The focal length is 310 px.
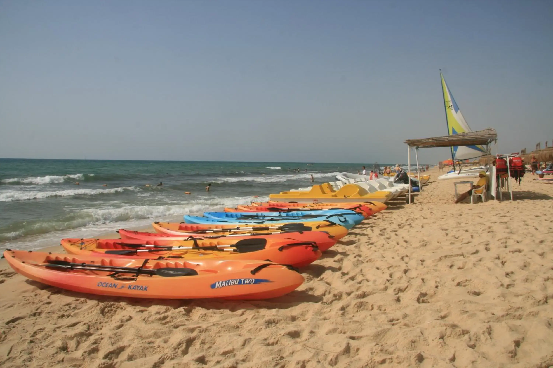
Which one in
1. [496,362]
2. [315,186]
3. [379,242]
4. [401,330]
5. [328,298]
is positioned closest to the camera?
[496,362]

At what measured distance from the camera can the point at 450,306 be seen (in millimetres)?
3053

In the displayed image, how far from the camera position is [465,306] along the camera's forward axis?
119 inches

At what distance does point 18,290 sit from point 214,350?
3239 mm

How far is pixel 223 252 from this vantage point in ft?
15.4

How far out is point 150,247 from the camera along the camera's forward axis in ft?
16.6

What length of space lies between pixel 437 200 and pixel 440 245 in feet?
22.0

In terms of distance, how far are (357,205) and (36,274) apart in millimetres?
6937

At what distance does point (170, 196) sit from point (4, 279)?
1206 centimetres

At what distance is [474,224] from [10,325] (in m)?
7.36

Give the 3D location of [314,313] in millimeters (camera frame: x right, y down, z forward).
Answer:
(386, 1311, 3178)

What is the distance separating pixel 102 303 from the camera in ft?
12.1

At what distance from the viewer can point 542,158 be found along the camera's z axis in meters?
24.4

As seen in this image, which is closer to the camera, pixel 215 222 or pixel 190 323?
pixel 190 323

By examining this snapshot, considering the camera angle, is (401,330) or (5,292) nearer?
(401,330)

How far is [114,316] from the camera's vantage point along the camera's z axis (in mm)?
3344

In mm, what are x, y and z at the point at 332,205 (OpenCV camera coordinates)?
(1687, 643, 9430)

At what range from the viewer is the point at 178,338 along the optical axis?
277cm

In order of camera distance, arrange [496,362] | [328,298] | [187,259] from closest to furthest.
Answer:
[496,362]
[328,298]
[187,259]

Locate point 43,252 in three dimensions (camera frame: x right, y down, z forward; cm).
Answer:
(-343, 101, 462)

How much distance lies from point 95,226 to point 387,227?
770cm

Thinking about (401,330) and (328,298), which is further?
(328,298)

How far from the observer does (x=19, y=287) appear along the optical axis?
4.25m
